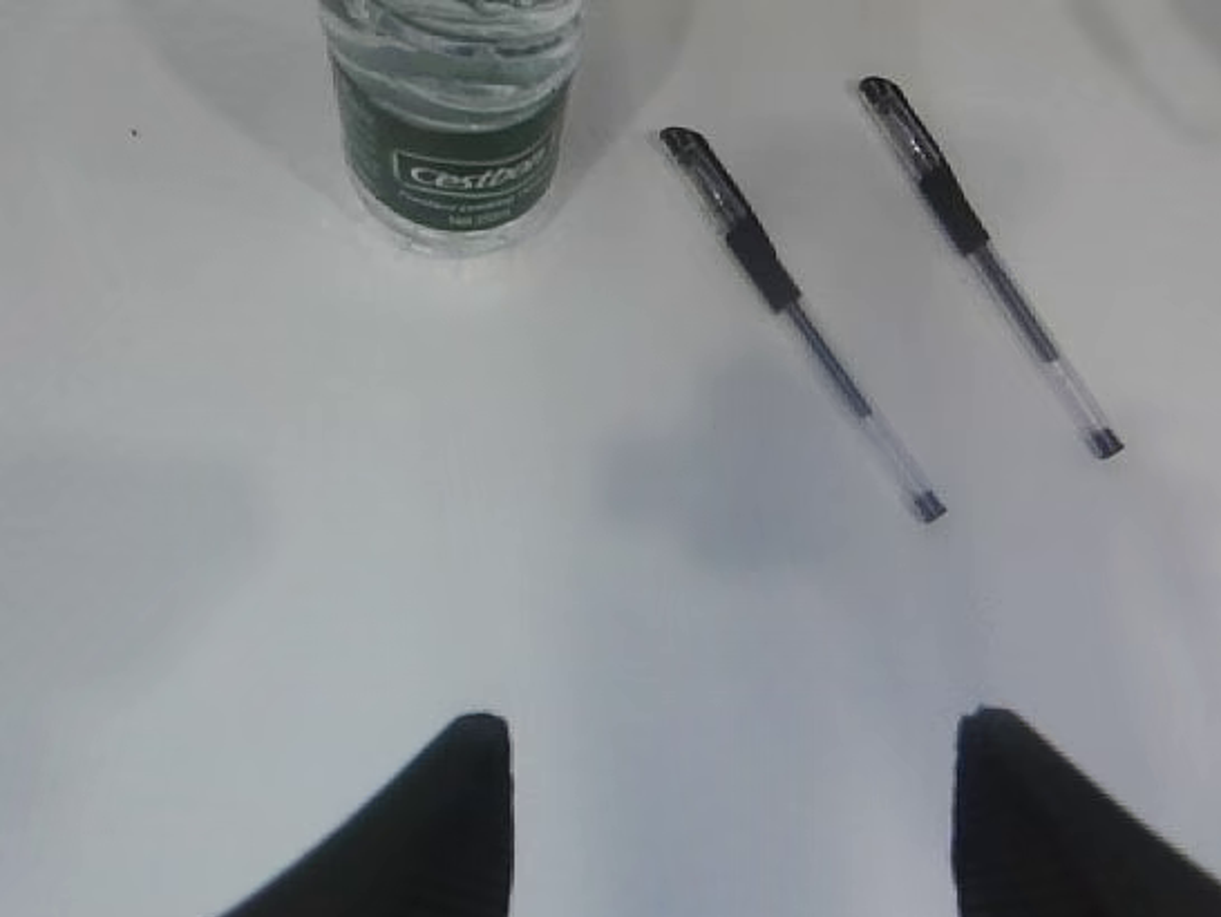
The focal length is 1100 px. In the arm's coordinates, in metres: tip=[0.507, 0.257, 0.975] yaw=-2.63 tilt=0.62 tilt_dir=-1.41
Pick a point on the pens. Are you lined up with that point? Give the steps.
Pens: pixel (794, 314)
Spot straight below the gripper: (557, 755)
Offset right in the picture ≈ 0.069 m
Offset up in the picture ≈ 0.138 m
Picture right, in the arm's axes = (cos(yaw), sin(yaw)) = (cos(-2.63), sin(-2.63)) = (-0.872, -0.490)
Picture up, in the arm's axes = (-sin(yaw), cos(yaw)) = (0.490, -0.872)
Move = offset right · picture right + offset up · picture up = 0.069 · (-0.872, -0.490) + 0.138 · (0.490, -0.872) = (0.007, -0.154) m
New position = tip + move = (0.507, 0.257) + (0.007, -0.154) = (0.514, 0.103) m
Distance to move = √(0.007² + (-0.154)²) = 0.154 m
Lined up (within 0.02 m)? 0.154 ≥ 0.02, so no
